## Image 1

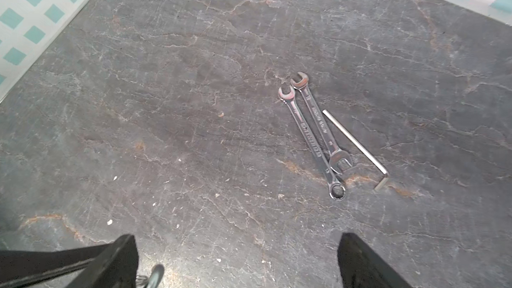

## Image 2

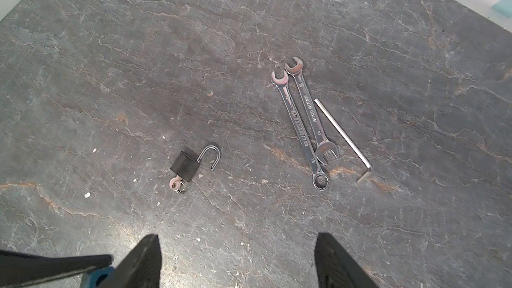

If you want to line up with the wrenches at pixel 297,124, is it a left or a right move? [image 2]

right

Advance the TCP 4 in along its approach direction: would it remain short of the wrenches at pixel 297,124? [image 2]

yes

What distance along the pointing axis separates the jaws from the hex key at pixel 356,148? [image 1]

8 in

